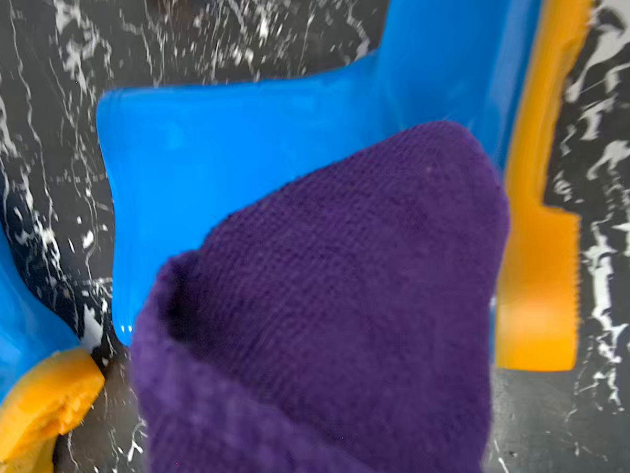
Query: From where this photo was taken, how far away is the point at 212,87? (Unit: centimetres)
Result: About 22.3 centimetres.
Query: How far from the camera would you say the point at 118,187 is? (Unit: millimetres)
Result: About 248 millimetres.
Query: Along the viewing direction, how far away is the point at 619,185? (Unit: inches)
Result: About 6.8 inches.
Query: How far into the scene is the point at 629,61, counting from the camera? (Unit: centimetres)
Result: About 16.8 centimetres.
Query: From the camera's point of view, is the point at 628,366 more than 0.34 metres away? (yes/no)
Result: No.
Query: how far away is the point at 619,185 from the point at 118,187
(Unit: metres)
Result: About 0.298 metres.
